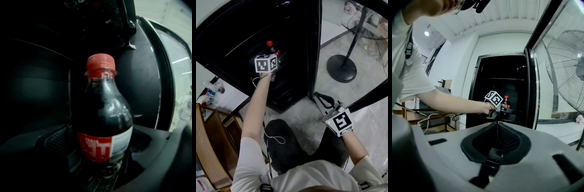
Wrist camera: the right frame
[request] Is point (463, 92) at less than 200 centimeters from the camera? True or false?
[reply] True.
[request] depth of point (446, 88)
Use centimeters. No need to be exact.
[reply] 108 centimeters.
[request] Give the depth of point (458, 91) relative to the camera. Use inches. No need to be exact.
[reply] 44 inches.
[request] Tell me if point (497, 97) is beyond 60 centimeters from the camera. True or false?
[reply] False.
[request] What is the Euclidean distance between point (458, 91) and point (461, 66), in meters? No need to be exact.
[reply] 0.53 meters.
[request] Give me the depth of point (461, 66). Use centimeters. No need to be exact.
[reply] 111 centimeters.
